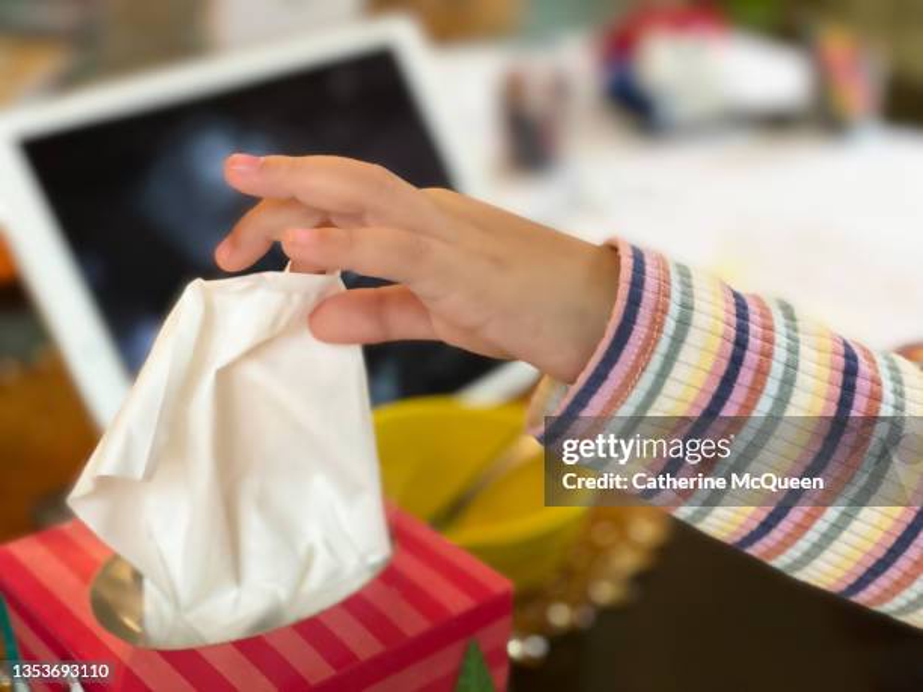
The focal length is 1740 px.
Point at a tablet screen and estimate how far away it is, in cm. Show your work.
Location: (187, 204)
Edges: (52, 204), (450, 181)
Span in the image = √((450 − 52)² + (204 − 181)²) = 399 px
Actual span ≈ 19.9 cm
Distance = focal length × actual span / span in the image = 1740 × 19.9 / 399 = 86.8 cm
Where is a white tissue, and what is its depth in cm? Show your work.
Location: (242, 466)
Edges: (217, 641), (266, 273)
Span in the image = √((266 − 217)² + (641 − 273)²) = 371 px
Actual span ≈ 12.2 cm
Distance = focal length × actual span / span in the image = 1740 × 12.2 / 371 = 57.2 cm
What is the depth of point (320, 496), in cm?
59.0
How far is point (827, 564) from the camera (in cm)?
59.4
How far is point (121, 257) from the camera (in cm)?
82.8
